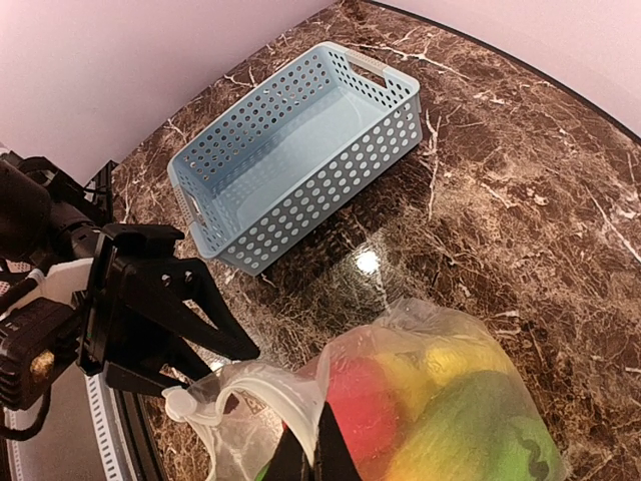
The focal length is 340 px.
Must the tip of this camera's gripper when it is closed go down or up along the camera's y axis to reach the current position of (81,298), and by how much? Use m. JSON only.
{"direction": "up", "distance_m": 0.021}

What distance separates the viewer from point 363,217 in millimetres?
384

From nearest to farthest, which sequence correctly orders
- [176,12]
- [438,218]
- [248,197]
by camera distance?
[438,218] < [248,197] < [176,12]

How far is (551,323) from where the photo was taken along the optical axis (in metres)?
0.253

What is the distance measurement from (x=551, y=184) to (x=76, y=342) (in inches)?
16.82

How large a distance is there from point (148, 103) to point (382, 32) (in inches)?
21.00

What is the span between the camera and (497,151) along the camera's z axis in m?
0.350

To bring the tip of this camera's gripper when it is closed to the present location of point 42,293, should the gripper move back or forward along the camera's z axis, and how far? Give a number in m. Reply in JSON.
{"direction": "forward", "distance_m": 0.032}

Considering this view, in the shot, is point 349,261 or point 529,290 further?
point 349,261

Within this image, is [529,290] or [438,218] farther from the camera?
[438,218]

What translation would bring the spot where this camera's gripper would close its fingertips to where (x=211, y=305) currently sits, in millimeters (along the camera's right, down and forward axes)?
(-60, -14, 104)

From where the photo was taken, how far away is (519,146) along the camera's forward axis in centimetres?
34.1

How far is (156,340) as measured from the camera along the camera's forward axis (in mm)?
198

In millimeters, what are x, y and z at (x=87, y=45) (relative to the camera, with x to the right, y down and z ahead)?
(-467, -409, 531)

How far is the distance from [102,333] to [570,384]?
0.355 m

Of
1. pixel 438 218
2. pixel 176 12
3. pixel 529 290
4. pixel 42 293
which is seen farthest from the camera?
pixel 176 12

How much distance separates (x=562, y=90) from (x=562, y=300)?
11.45 inches

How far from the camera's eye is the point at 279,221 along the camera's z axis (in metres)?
0.354

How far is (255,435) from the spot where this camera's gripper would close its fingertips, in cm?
26.8

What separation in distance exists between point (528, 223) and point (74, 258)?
390mm

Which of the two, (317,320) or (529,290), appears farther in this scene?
(317,320)

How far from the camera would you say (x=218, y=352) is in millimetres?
165

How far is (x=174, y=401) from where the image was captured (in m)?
0.150

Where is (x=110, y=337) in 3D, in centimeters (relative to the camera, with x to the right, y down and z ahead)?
(-11.2, 5.3, 16.4)

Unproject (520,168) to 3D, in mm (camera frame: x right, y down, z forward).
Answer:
(233, -81, 329)

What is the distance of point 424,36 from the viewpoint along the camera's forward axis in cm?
49.5

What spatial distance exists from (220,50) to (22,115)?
1.606ft
